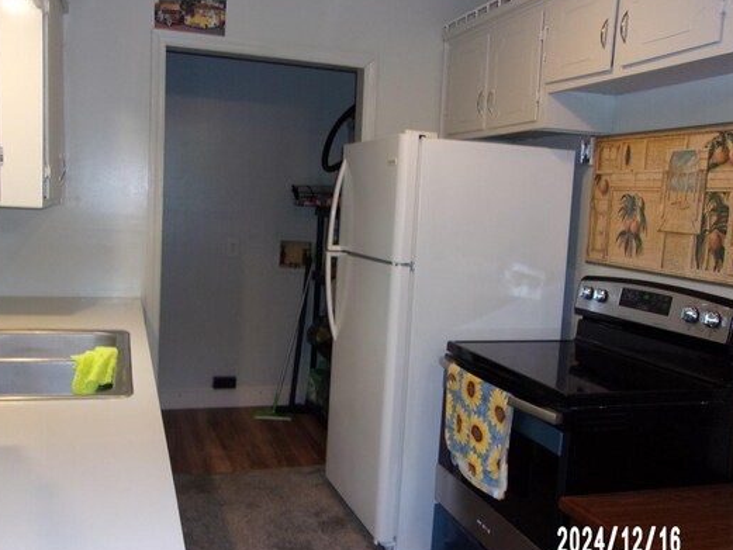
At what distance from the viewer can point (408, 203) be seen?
102 inches

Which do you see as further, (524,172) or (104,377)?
(524,172)

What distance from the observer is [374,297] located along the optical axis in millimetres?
2775

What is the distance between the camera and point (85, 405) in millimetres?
1624

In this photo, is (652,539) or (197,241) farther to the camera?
(197,241)

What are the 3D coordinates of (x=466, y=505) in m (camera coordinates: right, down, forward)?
(0.33, 0.77, 2.40)

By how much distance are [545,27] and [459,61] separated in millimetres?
755

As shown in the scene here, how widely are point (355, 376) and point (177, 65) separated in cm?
237

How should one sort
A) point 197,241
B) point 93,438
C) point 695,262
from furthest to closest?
point 197,241
point 695,262
point 93,438

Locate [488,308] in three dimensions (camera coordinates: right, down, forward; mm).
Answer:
(460, 127, 2705)

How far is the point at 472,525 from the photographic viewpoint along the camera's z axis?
7.76 ft

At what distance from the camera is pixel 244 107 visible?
4449mm

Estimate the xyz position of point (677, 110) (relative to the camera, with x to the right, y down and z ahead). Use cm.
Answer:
(103, -55, 239)

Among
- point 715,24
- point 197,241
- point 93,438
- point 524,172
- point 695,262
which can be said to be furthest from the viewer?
point 197,241

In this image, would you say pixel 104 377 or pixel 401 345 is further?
pixel 401 345

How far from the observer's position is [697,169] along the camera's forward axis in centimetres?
228

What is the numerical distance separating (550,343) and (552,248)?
373 mm

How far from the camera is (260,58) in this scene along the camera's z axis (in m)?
3.30

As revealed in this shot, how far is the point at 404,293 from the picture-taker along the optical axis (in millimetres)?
2606

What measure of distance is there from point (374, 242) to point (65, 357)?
1.18 m

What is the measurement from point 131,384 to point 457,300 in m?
1.28

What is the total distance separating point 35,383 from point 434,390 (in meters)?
1.37

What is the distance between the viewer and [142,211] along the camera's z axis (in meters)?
3.18
